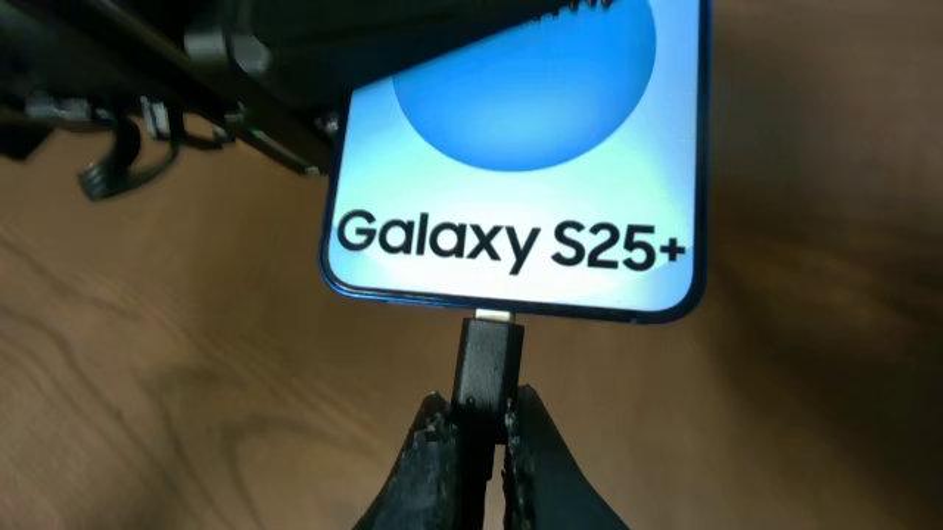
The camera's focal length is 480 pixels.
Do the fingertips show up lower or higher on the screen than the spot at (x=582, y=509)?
higher
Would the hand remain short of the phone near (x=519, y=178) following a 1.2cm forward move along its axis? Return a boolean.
true
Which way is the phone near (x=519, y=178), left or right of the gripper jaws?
right
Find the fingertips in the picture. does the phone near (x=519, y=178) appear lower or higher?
higher
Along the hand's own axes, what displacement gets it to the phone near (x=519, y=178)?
right: 1.0cm; up: 4.7cm; forward: 2.2cm
